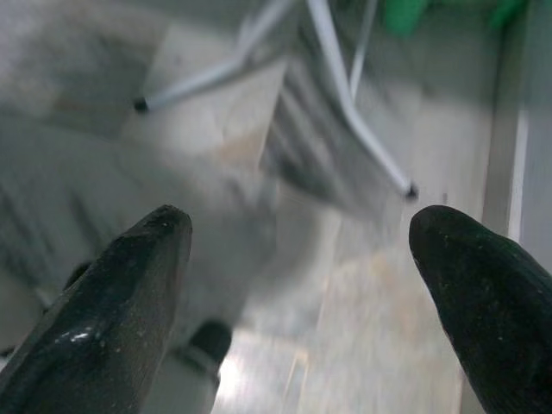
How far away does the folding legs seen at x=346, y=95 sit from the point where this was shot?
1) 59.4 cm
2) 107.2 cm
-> 1
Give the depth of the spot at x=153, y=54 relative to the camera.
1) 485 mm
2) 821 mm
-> 2
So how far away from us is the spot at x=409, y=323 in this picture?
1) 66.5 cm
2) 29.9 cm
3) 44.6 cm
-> 1
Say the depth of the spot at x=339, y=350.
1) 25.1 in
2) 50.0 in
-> 1
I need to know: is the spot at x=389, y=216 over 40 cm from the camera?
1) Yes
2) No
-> 1
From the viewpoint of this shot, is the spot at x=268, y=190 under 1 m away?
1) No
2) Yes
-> 2
